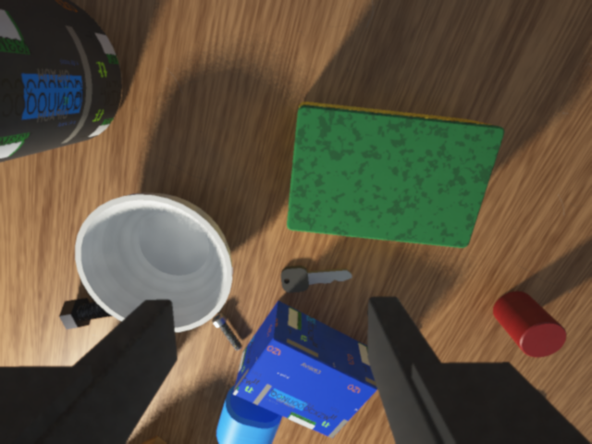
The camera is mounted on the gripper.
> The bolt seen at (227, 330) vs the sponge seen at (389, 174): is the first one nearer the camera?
No
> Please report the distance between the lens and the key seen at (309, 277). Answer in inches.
8.9 in
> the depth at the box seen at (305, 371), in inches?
8.3 in
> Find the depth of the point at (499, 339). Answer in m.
0.245 m
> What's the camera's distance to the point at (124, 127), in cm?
19.7 cm
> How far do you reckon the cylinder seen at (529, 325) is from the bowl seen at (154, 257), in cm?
23.3 cm
